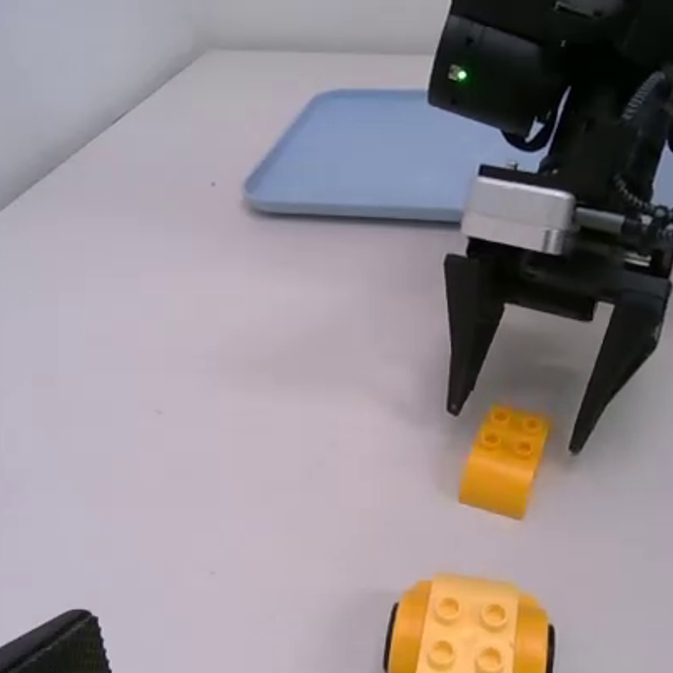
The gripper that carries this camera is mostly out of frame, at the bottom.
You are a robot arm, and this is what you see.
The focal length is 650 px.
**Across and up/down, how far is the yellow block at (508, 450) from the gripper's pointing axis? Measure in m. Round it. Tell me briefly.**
Go 0.04 meters to the right and 0.08 meters down.

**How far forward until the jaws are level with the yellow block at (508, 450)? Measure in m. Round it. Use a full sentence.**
Moving straight along its axis, the tool tip reaches the level of the yellow block at (508, 450) after 0.19 meters.

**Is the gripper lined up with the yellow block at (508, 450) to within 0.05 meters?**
No

